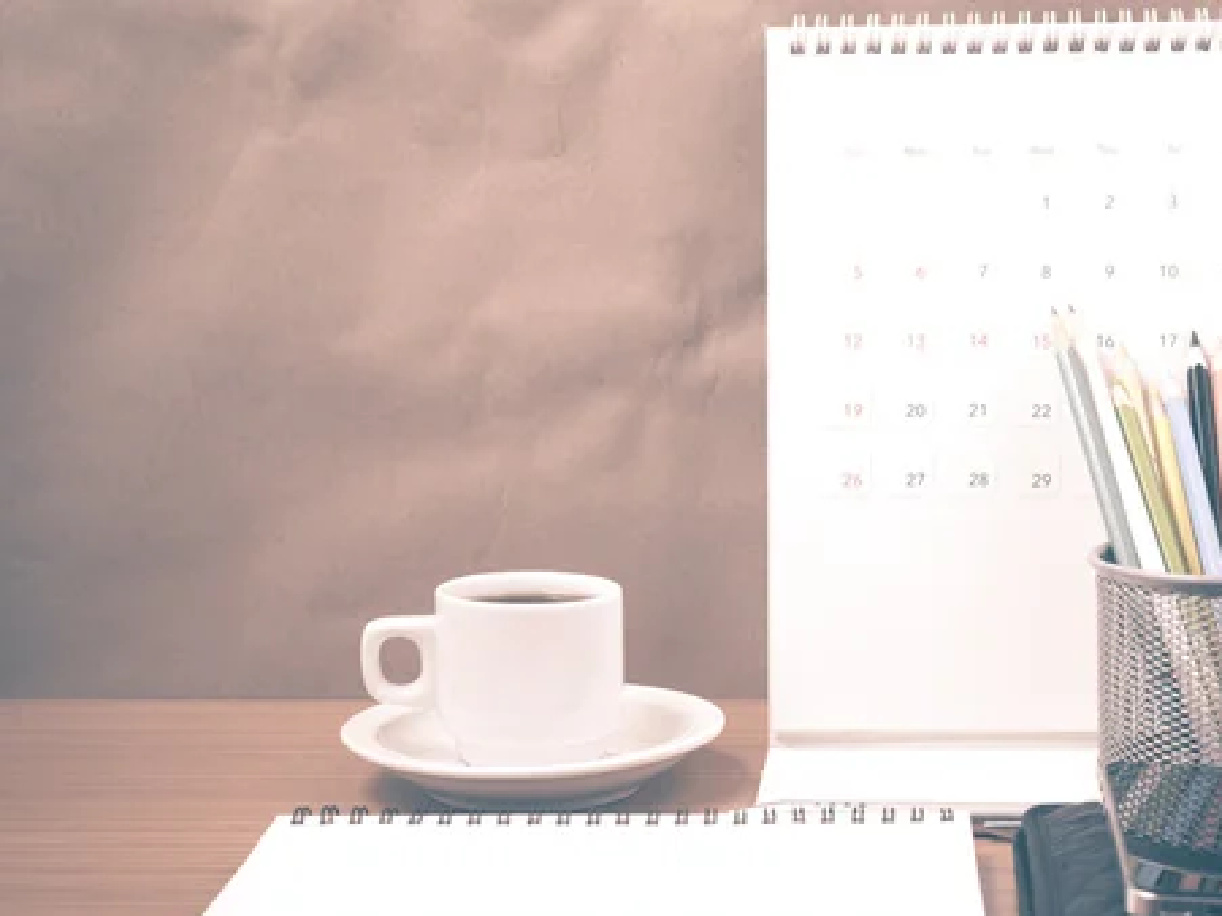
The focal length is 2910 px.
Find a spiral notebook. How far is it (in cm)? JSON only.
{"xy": [600, 895], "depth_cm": 84.3}
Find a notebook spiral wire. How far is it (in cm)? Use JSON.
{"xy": [632, 817], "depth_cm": 90.5}
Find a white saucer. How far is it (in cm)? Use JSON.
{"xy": [540, 784], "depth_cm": 93.4}
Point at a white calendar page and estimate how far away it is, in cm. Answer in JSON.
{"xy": [968, 348], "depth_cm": 100.2}
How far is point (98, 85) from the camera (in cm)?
107.9
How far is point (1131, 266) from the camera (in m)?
0.996
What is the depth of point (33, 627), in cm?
111.0
